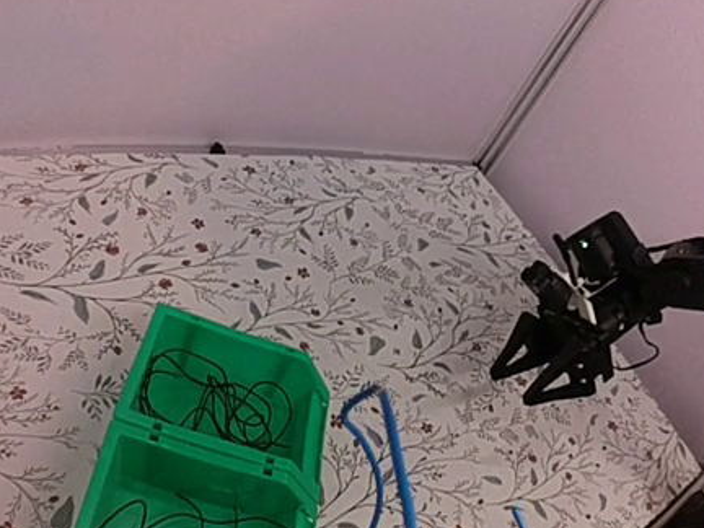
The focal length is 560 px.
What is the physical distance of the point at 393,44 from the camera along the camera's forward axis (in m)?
0.801

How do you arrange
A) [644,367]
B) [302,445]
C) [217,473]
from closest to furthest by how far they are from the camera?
[217,473] → [302,445] → [644,367]

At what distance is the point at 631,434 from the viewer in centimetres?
70.5

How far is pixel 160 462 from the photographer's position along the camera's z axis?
39.1 centimetres

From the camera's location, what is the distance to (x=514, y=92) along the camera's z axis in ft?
3.291

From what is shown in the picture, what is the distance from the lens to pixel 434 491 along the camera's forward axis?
52.8 centimetres

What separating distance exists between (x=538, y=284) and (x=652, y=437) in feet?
1.380

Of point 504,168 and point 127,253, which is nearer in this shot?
point 127,253

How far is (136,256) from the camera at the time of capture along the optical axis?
1.927ft

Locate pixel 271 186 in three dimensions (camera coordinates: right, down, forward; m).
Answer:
(-0.113, -0.108, 0.767)

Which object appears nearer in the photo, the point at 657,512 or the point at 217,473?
the point at 217,473

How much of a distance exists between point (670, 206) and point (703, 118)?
0.157 m

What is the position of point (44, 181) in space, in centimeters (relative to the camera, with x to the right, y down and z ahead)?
(-37.4, -10.1, 60.3)

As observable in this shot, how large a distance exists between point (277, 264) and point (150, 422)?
31.1 centimetres

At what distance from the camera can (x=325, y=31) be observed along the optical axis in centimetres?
73.1

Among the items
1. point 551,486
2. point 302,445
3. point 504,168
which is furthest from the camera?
point 504,168

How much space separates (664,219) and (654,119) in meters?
0.170

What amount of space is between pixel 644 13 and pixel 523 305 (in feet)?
1.819

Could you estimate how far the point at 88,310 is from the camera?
20.34 inches

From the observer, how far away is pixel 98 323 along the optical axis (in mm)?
512

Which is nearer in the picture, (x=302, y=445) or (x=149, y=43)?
(x=302, y=445)

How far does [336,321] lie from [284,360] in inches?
6.25

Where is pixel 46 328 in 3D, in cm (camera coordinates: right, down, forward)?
(-29.7, 5.9, 48.3)
